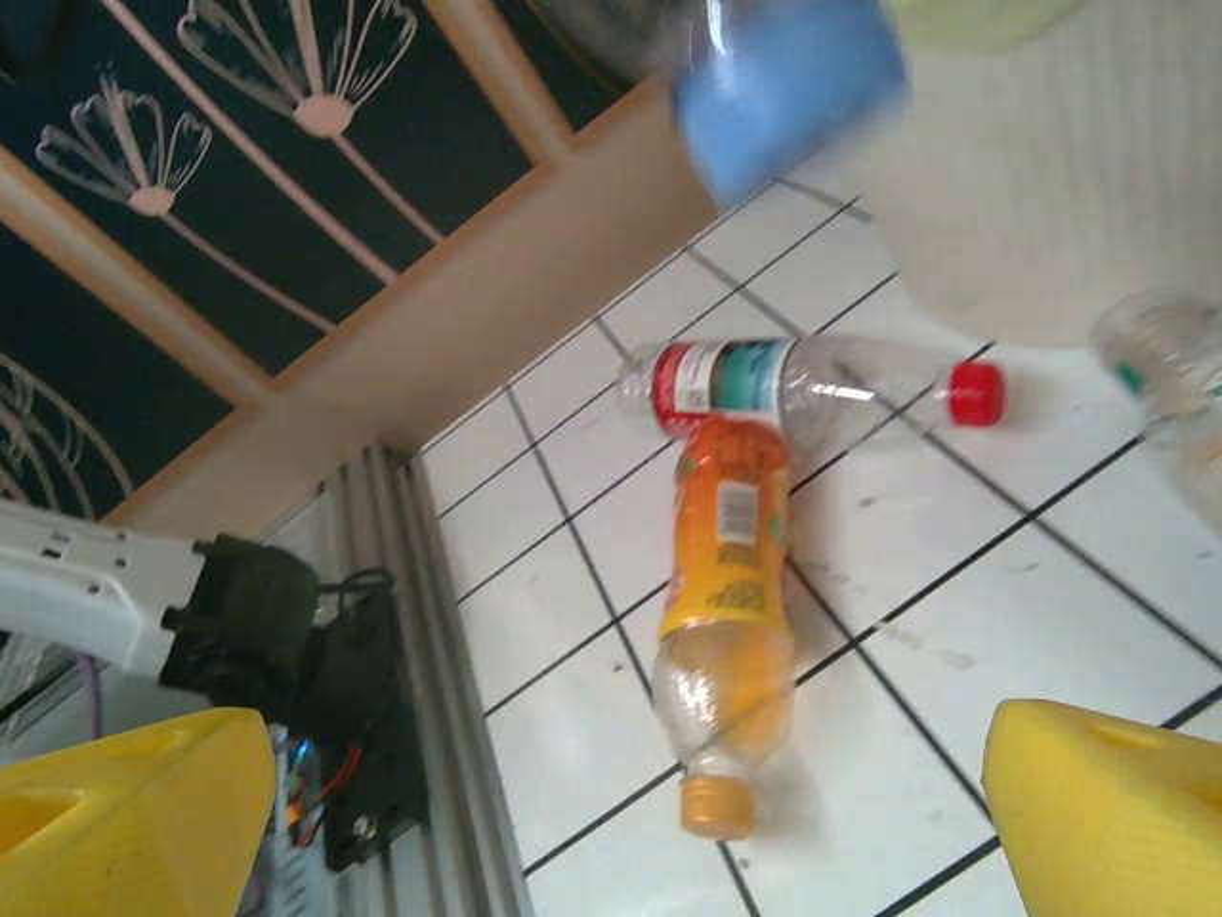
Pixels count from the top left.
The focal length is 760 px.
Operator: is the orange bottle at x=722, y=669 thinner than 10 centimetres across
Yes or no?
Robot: yes
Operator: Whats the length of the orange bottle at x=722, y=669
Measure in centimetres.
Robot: about 20.1 centimetres
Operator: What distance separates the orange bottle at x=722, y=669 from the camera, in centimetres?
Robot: about 32.1 centimetres
